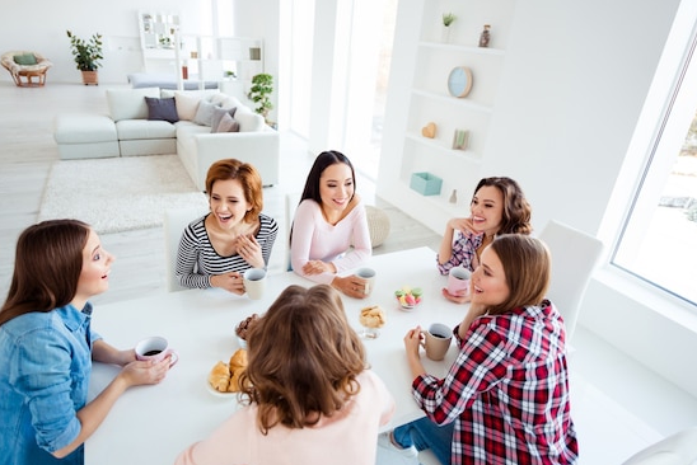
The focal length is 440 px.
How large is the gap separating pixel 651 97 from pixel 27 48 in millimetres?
12310

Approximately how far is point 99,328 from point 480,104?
3.01m

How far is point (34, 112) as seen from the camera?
7237 millimetres

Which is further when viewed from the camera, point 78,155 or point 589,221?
point 78,155

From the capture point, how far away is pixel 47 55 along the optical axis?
10216 mm

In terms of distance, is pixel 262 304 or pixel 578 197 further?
pixel 578 197

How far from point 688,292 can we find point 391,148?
267 cm

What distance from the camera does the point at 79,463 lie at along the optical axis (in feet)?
3.49

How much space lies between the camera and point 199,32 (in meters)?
11.4

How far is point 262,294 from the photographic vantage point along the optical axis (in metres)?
1.50

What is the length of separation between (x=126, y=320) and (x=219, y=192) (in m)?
0.51

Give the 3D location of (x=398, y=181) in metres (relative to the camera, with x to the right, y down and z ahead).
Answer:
(0.49, -0.50, 4.40)

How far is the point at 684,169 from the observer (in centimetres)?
250

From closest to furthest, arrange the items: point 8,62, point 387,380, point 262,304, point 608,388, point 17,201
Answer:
1. point 387,380
2. point 262,304
3. point 608,388
4. point 17,201
5. point 8,62

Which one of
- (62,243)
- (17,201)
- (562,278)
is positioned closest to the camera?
(62,243)

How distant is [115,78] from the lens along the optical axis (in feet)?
35.6

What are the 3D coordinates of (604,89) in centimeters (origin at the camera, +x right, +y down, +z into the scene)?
(143, -80, 256)

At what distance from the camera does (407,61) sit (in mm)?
3971

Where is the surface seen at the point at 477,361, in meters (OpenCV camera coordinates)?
(0.30, 0.30, 1.05)

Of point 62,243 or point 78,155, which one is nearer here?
point 62,243

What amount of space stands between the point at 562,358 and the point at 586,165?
6.40 feet

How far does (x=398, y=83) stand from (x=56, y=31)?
32.7 feet

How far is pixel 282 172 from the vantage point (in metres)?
5.32
